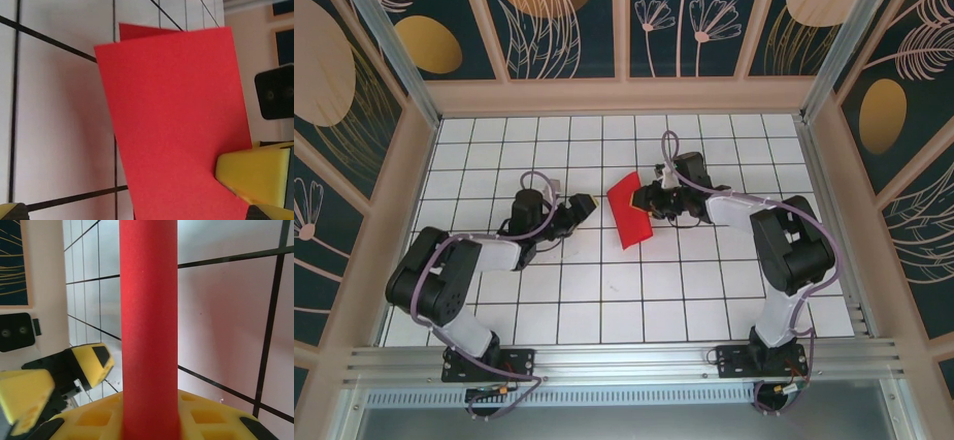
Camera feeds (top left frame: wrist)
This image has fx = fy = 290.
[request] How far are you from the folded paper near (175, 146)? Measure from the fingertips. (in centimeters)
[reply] 7.9 cm from the fingertips.
